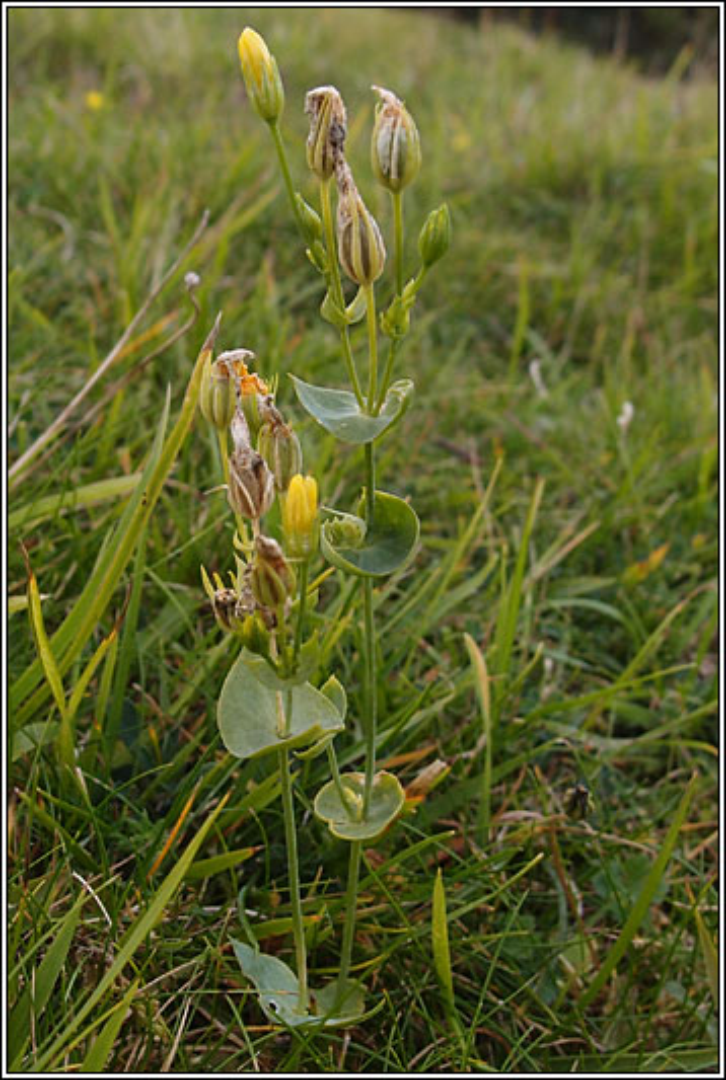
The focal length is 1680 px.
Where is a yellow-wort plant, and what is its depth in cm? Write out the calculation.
Position in the image: (315, 531)
Edges: (291, 1026), (339, 94)
Apparent span = √((339 - 291)² + (1026 - 94)²) = 933 px
Actual span ≈ 18.5 cm
Depth = focal length × actual span / apparent span = 1680 × 18.5 / 933 = 33.3 cm
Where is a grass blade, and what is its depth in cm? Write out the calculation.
Position in the image: (132, 941)
Edges: (43, 1070), (228, 793)
Apparent span = √((228 - 43)² + (1070 - 793)²) = 333 px
Actual span ≈ 7.1 cm
Depth = focal length × actual span / apparent span = 1680 × 7.1 / 333 = 35.8 cm
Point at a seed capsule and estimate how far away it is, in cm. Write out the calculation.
Position in the image: (357, 234)
Edges: (341, 161), (370, 284)
Apparent span = √((370 - 341)² + (284 - 161)²) = 126 px
Actual span ≈ 2.5 cm
Depth = focal length × actual span / apparent span = 1680 × 2.5 / 126 = 33.3 cm
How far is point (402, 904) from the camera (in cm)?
41.5
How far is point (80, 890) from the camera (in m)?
0.393
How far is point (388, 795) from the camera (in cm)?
37.4
